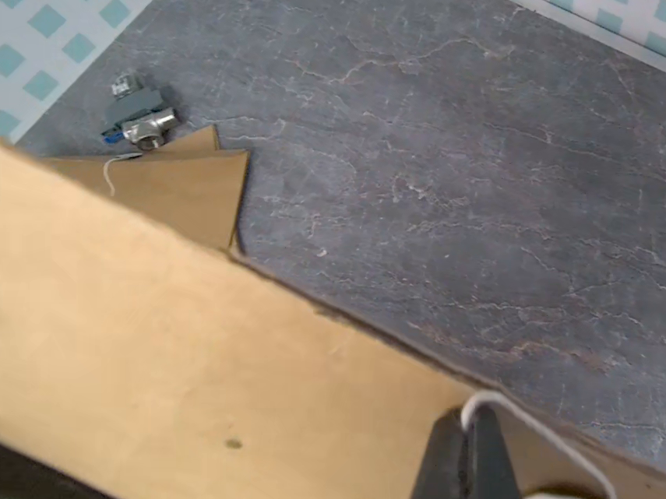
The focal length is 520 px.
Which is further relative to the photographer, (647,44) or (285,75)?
(285,75)

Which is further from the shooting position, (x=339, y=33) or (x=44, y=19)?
(x=44, y=19)

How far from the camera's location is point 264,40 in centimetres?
62.7

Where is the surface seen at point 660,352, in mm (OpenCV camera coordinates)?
(273, 83, 404)

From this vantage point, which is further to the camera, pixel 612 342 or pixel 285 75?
pixel 285 75

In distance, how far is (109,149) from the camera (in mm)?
646

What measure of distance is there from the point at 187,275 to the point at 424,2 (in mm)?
566

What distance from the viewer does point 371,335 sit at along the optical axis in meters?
0.09

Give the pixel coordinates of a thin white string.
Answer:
[489,398]

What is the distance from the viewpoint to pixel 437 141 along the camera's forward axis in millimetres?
521

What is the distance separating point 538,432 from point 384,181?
442 millimetres

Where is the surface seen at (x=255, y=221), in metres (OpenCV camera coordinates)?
(-0.072, -0.030, 0.562)

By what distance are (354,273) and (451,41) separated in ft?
0.85

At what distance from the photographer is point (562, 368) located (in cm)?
42.9

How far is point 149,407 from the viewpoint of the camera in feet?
0.39

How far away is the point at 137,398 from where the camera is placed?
0.12 m

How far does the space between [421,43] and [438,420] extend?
1.728ft

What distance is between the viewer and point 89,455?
140 millimetres
